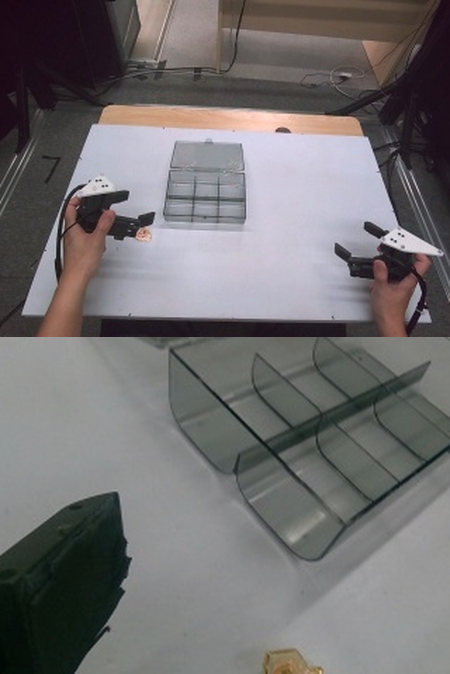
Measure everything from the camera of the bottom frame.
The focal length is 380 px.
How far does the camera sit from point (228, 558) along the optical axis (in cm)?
17.9

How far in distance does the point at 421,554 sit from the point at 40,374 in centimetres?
24.1

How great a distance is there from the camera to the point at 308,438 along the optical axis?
0.217m

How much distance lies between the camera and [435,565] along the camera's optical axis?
0.193 metres

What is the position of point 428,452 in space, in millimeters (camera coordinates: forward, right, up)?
(230, 131, 34)

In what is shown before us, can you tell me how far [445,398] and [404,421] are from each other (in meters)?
0.059

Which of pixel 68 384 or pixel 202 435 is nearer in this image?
pixel 202 435

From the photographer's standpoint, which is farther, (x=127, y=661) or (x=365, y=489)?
(x=365, y=489)

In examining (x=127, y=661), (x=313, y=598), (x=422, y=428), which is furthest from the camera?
(x=422, y=428)

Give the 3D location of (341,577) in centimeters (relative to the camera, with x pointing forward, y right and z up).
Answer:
(18.1, 5.7, -3.6)

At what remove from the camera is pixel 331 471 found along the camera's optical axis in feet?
0.710

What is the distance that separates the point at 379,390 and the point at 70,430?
0.186 meters

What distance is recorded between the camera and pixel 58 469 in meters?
0.195

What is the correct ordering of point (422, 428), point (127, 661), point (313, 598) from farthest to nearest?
point (422, 428) → point (313, 598) → point (127, 661)

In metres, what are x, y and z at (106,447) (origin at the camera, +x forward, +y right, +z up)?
(0.207, -0.062, 0.031)

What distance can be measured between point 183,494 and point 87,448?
2.22 inches

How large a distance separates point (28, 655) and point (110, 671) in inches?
3.67

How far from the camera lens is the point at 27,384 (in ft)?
0.738

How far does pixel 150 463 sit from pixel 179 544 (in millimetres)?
51

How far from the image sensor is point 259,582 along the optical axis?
0.174 m

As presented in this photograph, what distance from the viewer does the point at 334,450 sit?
22.3 cm

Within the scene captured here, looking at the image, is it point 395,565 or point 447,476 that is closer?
point 395,565

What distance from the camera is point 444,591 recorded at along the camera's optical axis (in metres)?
0.184
